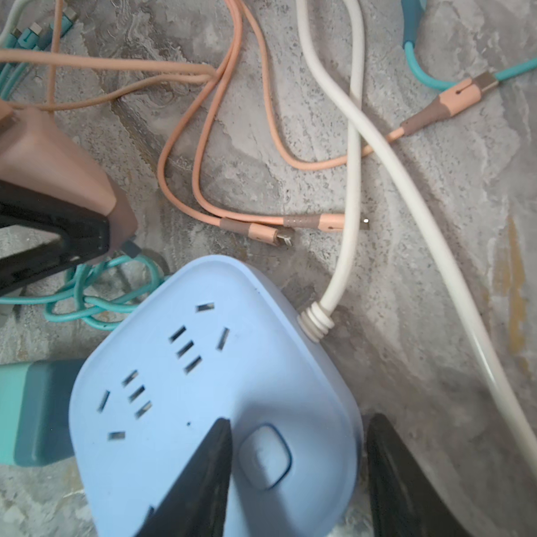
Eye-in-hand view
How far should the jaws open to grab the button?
16 millimetres
